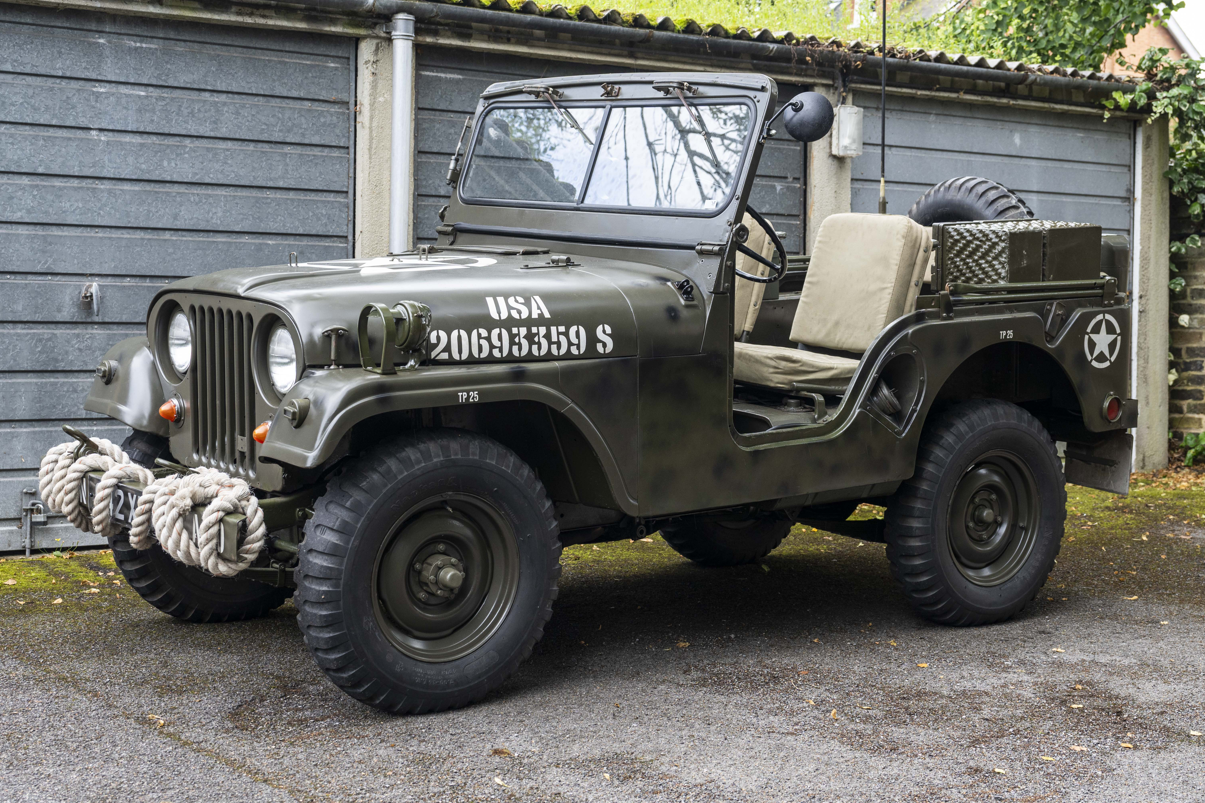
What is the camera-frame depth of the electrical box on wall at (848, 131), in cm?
896.1
